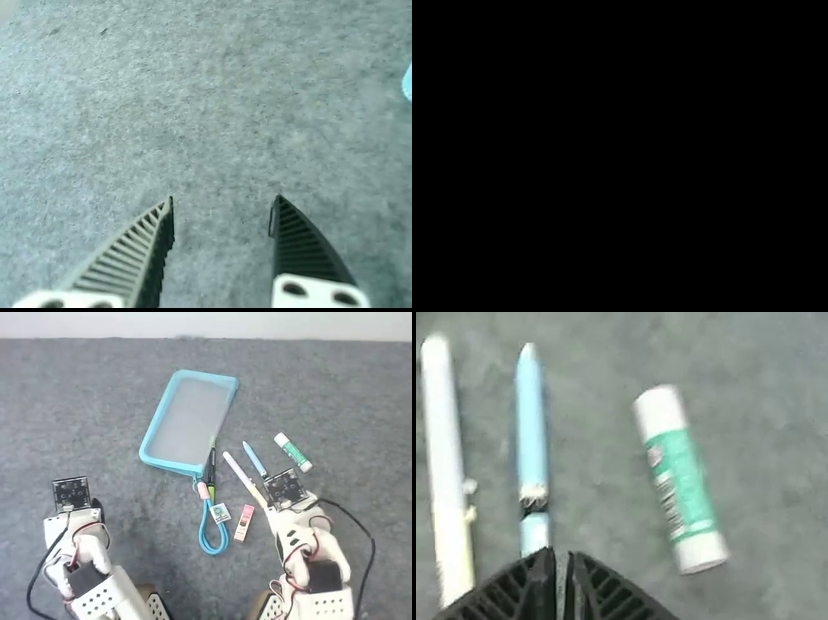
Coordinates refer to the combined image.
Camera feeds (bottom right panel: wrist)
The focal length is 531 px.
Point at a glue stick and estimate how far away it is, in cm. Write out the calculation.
Position in the image: (678, 480)
Endpoints: (654, 387), (705, 569)
Size in pixels = √((705 - 654)² + (569 - 387)²) = 189 px
Physical size ≈ 8.5 cm
Depth = focal length × physical size / size in pixels = 531 × 8.5 / 189 = 23.9 cm
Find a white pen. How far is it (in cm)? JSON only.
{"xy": [443, 462], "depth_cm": 20.0}
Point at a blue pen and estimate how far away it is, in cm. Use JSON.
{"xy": [529, 438], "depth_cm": 21.9}
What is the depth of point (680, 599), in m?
0.221
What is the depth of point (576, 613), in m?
0.118
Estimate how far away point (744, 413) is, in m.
0.277
